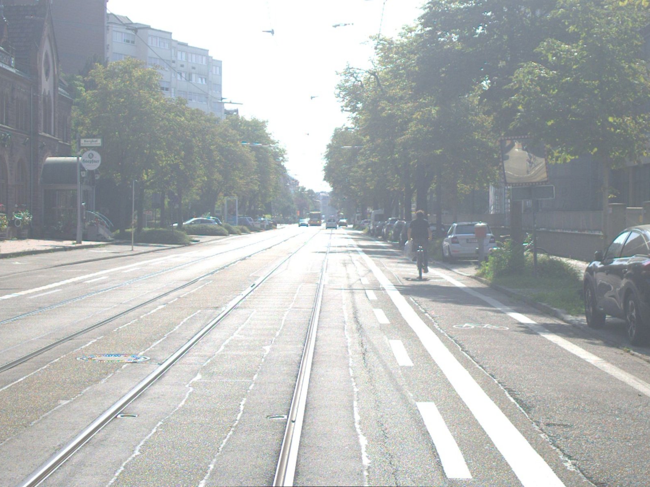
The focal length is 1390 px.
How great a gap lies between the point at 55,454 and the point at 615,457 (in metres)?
3.65

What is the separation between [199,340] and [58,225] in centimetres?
5486

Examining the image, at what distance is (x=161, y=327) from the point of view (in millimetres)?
19001

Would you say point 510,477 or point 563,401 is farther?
point 563,401

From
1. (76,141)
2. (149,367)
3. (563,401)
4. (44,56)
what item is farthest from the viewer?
(76,141)

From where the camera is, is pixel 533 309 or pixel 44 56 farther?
pixel 44 56

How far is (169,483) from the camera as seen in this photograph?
8.02 metres

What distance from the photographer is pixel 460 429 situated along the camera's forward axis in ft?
33.1

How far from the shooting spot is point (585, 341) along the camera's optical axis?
59.6 feet

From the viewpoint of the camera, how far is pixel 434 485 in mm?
7974

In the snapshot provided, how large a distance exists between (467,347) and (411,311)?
6.05 meters

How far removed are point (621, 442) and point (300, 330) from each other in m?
9.25

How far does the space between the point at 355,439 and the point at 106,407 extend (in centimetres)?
242

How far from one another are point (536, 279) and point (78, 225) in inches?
1684

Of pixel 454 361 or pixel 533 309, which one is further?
pixel 533 309

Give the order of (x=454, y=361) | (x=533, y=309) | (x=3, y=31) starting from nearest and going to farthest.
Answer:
(x=454, y=361)
(x=533, y=309)
(x=3, y=31)

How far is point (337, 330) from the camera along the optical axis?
61.2 ft

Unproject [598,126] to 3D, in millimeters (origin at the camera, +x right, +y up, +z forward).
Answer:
(4703, 2008, 23966)

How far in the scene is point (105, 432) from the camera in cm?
1002

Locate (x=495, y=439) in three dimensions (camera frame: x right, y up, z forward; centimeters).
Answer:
(118, -135, 967)

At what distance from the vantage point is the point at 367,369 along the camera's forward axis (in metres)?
14.0

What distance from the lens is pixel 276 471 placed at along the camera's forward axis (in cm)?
828

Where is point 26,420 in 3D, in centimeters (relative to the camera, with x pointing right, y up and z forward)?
(-221, -130, 1029)
